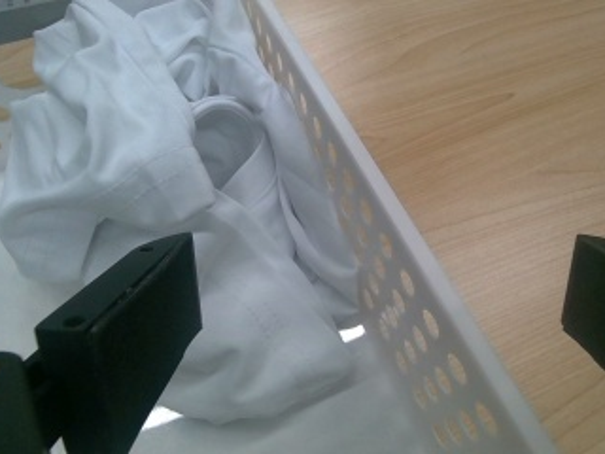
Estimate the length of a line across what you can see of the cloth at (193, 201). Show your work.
True span ≈ 11.7 cm
Edges: (27, 276), (309, 150)
Span in pixels = √((309 − 27)² + (276 − 150)²) = 309 px
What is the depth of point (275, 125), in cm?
16.5
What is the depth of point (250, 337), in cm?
14.9
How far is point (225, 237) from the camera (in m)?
0.151
